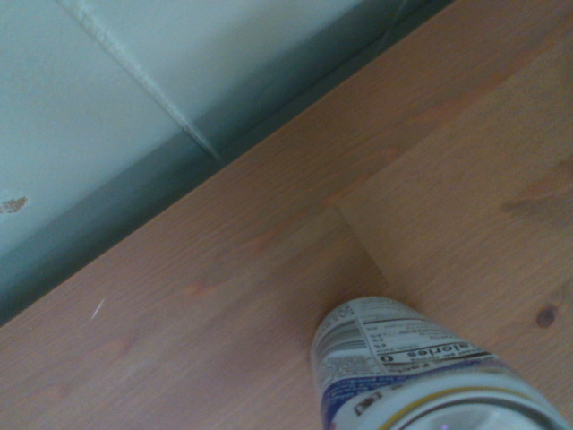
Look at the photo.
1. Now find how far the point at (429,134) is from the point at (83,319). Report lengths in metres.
0.167
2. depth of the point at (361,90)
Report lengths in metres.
0.236
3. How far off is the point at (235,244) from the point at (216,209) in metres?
0.017
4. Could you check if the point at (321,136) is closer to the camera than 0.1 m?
No
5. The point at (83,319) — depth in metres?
0.227
